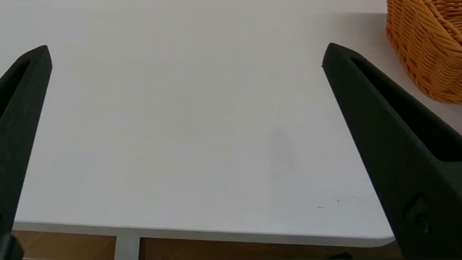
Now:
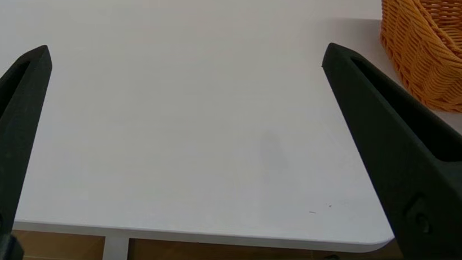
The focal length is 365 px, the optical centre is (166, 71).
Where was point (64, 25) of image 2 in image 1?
[68, 28]
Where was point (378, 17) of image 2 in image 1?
[383, 10]
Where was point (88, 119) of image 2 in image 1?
[93, 120]
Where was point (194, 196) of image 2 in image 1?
[200, 194]
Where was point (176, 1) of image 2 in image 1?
[179, 1]
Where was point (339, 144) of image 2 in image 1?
[346, 139]
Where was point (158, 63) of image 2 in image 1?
[161, 63]
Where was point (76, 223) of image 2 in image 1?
[84, 223]
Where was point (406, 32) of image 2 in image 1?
[411, 25]
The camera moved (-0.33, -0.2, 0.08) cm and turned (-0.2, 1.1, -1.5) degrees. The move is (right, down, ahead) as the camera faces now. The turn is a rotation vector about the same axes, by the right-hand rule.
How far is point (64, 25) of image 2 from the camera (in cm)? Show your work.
Same point in image 1: (68, 28)
Lens distortion: small
Corrected for the turn = (68, 28) rotated by (0.2, -1.1, 1.5) degrees = (62, 24)
Parallax in x = 62 − 64 = -2 px, too small to triangulate
Estimated depth ≈ 43.1 cm
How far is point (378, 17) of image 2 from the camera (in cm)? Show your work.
Same point in image 1: (383, 10)
Lens distortion: small
Corrected for the turn = (383, 10) rotated by (0.2, -1.1, 1.5) degrees = (375, 15)
Parallax in x = 375 − 378 = -3 px, too small to triangulate
Estimated depth ≈ 47.1 cm
